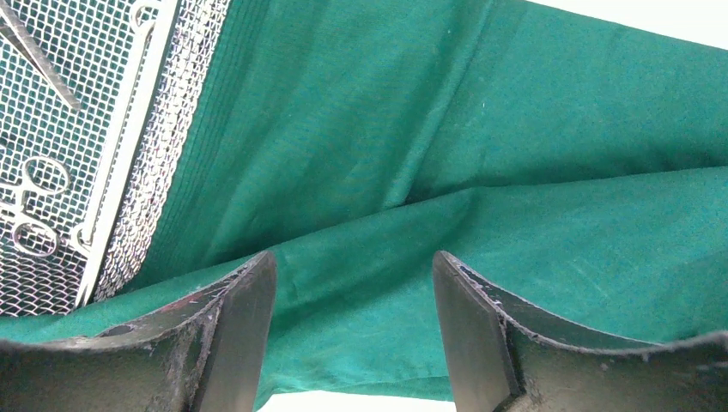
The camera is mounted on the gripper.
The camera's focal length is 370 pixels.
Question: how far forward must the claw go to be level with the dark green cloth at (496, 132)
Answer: Approx. 10.3 cm.

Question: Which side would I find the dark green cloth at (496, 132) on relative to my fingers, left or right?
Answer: Right.

